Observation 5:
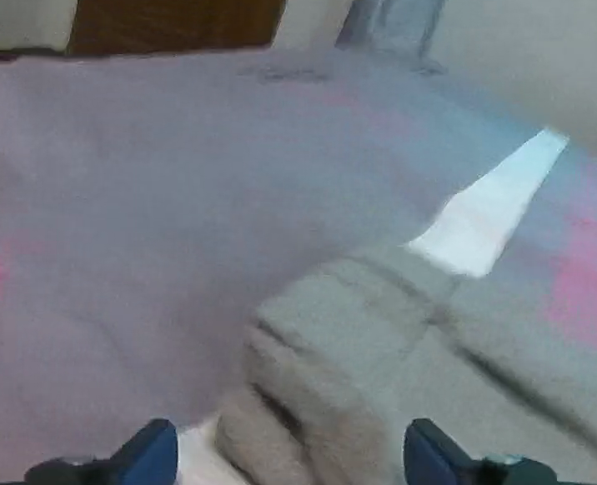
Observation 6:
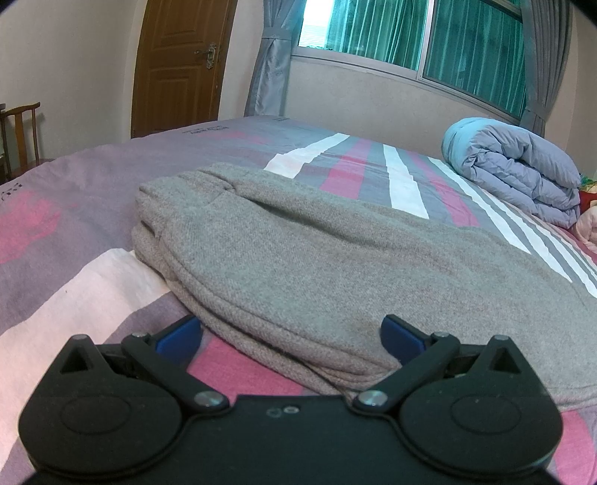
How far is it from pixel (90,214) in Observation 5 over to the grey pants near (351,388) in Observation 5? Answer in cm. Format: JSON {"value_cm": 16.8}
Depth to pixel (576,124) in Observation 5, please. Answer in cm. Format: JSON {"value_cm": 152.4}
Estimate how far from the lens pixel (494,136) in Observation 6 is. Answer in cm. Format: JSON {"value_cm": 64.4}
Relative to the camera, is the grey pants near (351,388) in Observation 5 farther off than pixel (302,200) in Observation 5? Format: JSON {"value": false}
